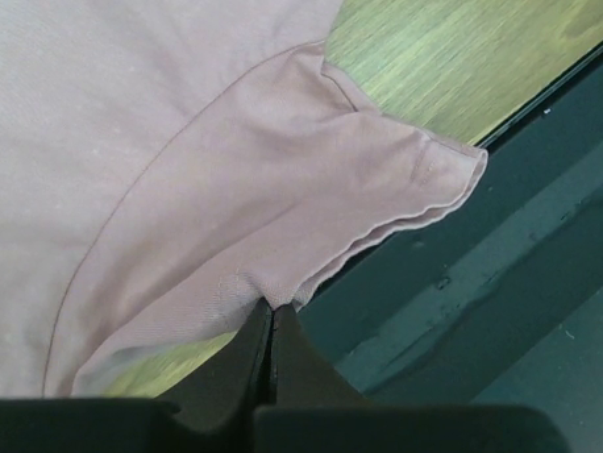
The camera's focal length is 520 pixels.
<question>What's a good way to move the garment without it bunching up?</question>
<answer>Pinch the fabric gently near an edge, lift it slightly, and move it slowly so it can settle flat.</answer>
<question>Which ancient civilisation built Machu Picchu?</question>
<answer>The Inca</answer>
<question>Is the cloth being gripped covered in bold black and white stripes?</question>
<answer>No, the cloth is a plain, pale pinkish colour without stripes.</answer>
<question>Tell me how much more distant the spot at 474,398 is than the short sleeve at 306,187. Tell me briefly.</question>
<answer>Something like 7.8 cm.</answer>
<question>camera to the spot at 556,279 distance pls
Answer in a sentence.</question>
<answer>It's roughly 31.4 cm from the lens.</answer>
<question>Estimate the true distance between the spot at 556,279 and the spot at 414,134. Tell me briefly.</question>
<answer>About 15.5 cm, straight-line.</answer>
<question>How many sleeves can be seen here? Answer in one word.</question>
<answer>One</answer>
